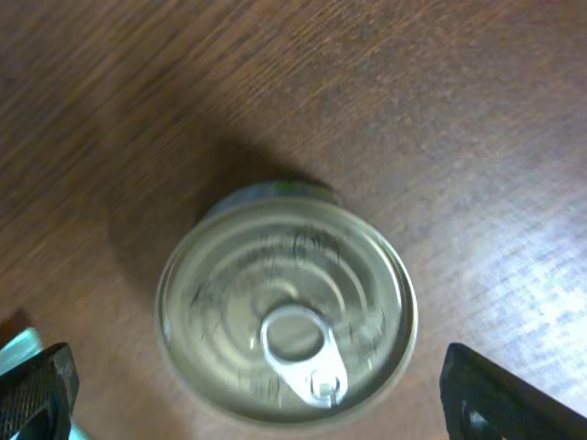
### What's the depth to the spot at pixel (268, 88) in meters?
0.130

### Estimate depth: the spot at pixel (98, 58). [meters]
0.126

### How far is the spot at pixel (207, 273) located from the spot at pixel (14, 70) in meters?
0.098

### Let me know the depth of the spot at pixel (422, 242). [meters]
0.145

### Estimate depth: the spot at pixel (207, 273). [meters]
0.109

